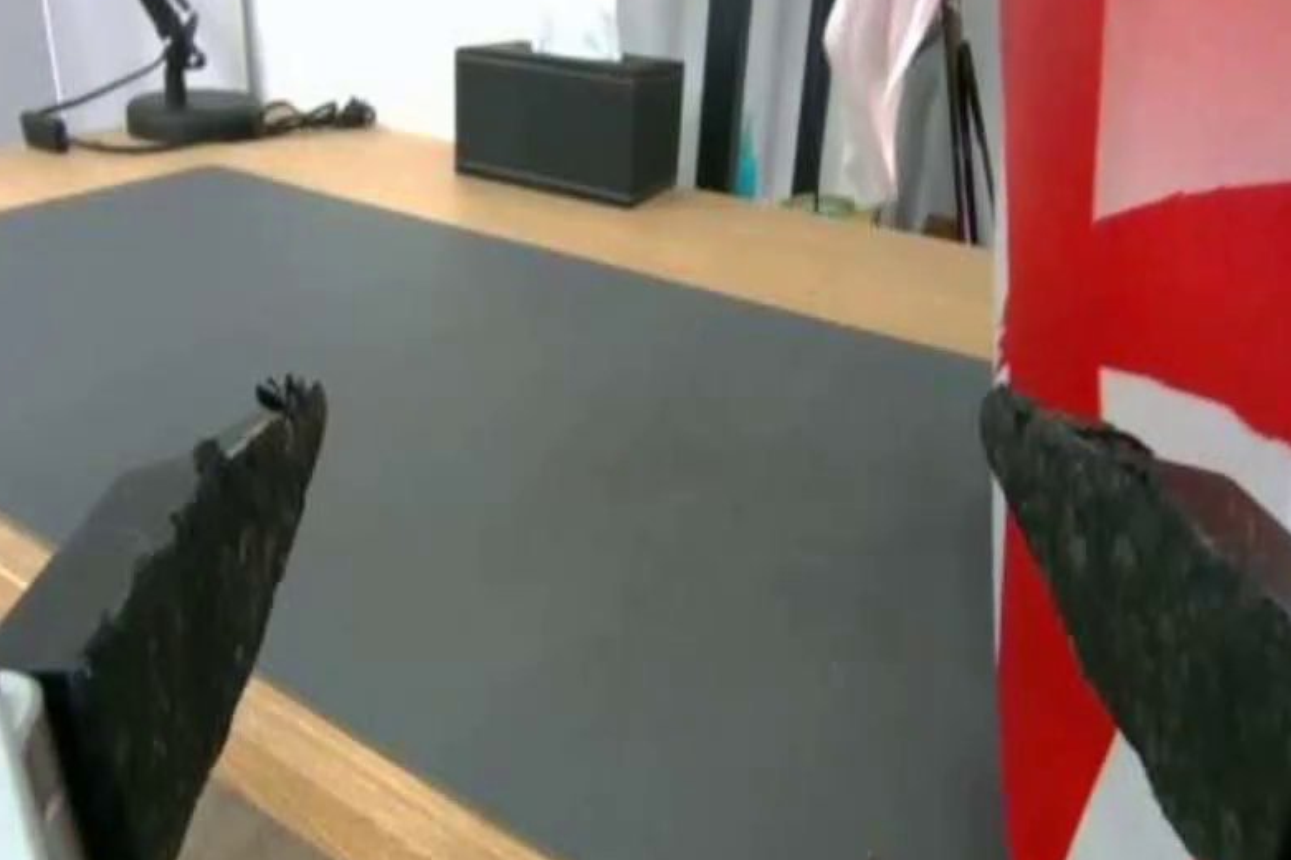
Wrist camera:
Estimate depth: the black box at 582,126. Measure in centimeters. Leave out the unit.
75.3
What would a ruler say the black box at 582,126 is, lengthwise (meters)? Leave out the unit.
0.223
